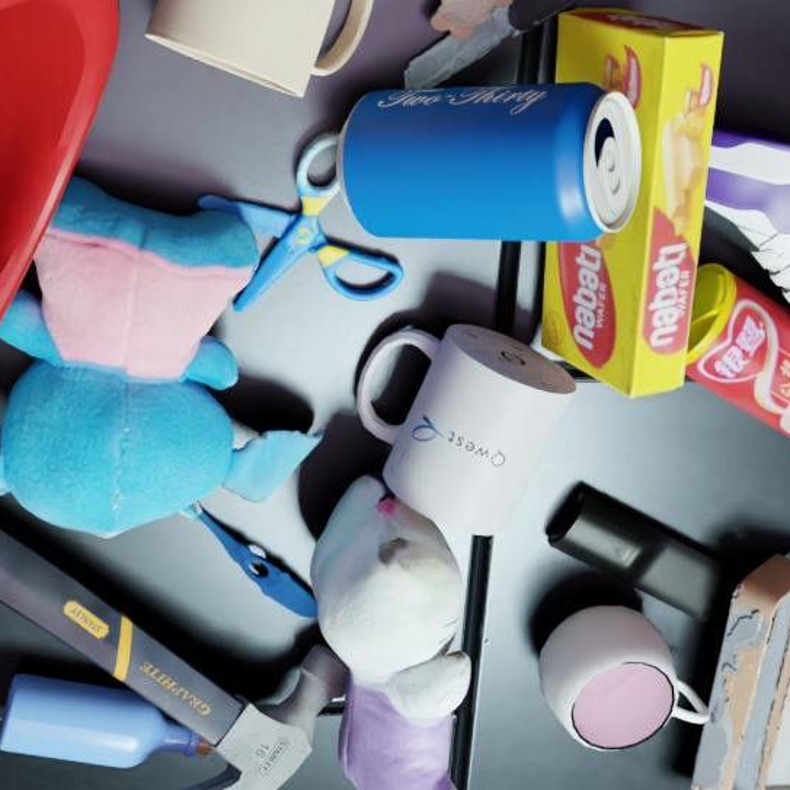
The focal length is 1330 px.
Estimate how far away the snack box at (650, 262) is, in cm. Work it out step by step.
Opposite edges: (640, 14), (621, 393)
Physical size parallel to the image plane ≈ 21.1 cm
Apparent size = sqrt((640 - 621)^2 + (393 - 14)^2) = 379 px
Distance from the camera = focal length * physical size / apparent size = 1330 * 21.1 / 379 = 74.0 cm
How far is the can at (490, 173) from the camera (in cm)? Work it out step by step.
Opposite edges: (339, 161), (641, 161)
Physical size parallel to the image plane ≈ 15.7 cm
Apparent size = 641 - 339 = 302 px
Distance from the camera = focal length * physical size / apparent size = 1330 * 15.7 / 302 = 69.1 cm
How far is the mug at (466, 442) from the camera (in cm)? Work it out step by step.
Opposite edges: (502, 333), (414, 510)
Physical size parallel to the image plane ≈ 11.8 cm
Apparent size = sqrt((502 - 414)^2 + (510 - 333)^2) = 198 px
Distance from the camera = focal length * physical size / apparent size = 1330 * 11.8 / 198 = 79.3 cm
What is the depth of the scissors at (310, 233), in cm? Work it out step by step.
Opposite edges: (308, 142), (383, 297)
Physical size parallel to the image plane ≈ 9.7 cm
Apparent size = sqrt((383 - 308)^2 + (297 - 142)^2) = 172 px
Distance from the camera = focal length * physical size / apparent size = 1330 * 9.7 / 172 = 75.0 cm
